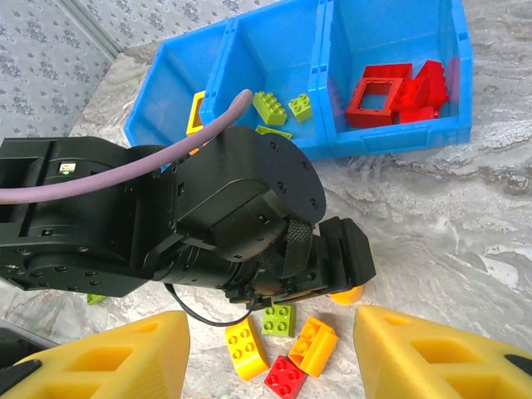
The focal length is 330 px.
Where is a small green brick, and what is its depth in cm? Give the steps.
Location: (279, 316)
Edges: (263, 319), (294, 321)
Span in the image = sqrt((294 - 263)^2 + (321 - 319)^2) = 31 px
True span ≈ 3.4 cm
Depth = focal length * true span / span in the image = 330 * 3.4 / 31 = 36.2 cm
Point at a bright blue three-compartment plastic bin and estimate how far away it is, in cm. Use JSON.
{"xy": [288, 49], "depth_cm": 53.7}
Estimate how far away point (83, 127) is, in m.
0.787
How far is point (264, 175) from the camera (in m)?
0.154
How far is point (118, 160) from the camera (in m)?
0.181
